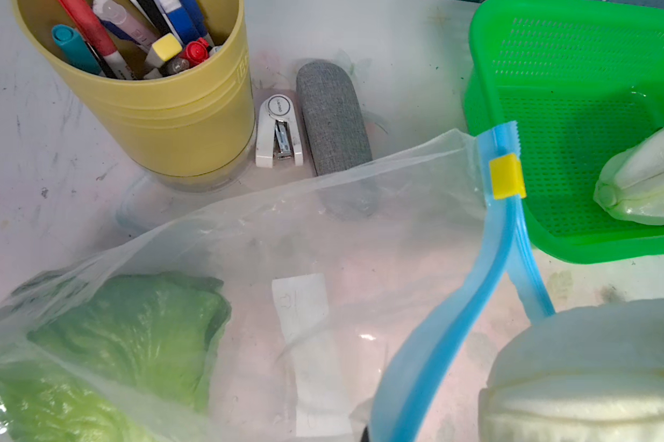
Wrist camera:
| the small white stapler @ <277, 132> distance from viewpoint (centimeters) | 34 |
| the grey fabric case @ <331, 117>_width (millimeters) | 59 |
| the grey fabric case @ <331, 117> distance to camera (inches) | 14 |
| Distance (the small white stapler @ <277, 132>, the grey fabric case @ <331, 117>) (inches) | 2 |
